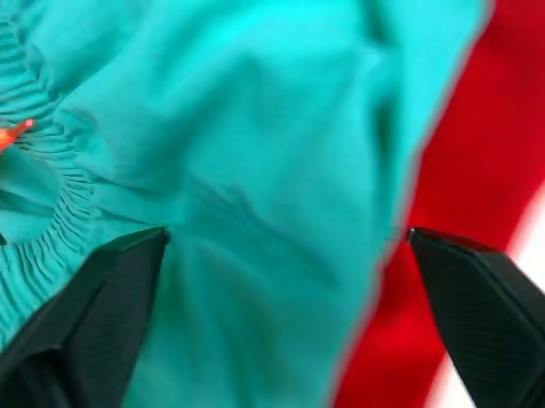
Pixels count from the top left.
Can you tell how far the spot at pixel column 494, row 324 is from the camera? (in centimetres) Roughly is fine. It's about 7 cm away.
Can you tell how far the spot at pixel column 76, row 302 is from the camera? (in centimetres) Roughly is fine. It's about 6 cm away.
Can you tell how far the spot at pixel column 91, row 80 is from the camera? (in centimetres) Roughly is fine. It's about 10 cm away.
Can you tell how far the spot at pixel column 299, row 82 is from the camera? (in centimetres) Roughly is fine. It's about 8 cm away.
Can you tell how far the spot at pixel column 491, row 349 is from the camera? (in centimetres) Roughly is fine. It's about 7 cm away.
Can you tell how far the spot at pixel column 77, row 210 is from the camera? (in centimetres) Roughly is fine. It's about 11 cm away.
